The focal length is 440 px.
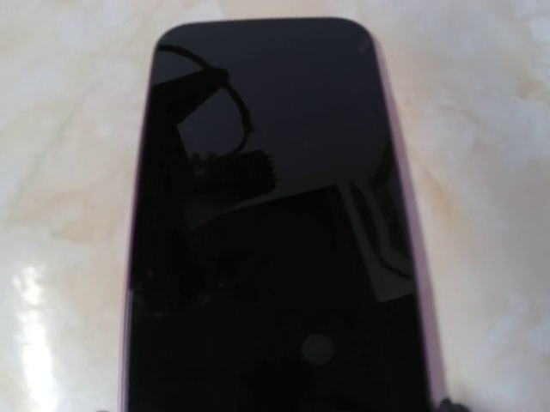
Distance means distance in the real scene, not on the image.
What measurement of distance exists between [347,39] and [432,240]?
68 mm

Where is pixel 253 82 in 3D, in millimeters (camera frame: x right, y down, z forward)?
(-5, -37, 128)

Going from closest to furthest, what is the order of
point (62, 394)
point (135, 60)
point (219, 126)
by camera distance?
point (62, 394)
point (219, 126)
point (135, 60)

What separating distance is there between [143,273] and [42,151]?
2.32 inches

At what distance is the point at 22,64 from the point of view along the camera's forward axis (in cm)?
14.5

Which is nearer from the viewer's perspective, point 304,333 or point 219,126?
point 304,333

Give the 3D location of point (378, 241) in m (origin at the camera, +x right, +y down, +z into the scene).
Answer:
(0.028, 0.009, 0.110)

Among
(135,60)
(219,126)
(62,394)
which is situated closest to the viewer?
(62,394)

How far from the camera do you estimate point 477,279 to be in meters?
0.11

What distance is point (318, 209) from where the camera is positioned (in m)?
0.11

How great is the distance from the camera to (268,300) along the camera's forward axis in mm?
105

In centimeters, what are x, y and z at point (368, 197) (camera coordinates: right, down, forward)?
(2.6, -0.2, 11.5)

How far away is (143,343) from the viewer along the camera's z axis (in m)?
0.10

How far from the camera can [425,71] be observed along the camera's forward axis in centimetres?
13.7

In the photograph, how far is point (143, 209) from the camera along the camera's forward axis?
0.11 meters

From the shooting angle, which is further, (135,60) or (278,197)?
(135,60)

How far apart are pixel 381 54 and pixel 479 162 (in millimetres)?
48

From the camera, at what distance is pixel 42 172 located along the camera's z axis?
127 millimetres

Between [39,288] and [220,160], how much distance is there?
2.46 inches

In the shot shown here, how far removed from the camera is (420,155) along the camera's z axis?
12.5 centimetres

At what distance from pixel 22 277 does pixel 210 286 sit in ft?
0.19

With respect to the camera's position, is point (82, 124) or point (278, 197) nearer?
point (278, 197)

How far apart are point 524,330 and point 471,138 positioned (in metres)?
0.06
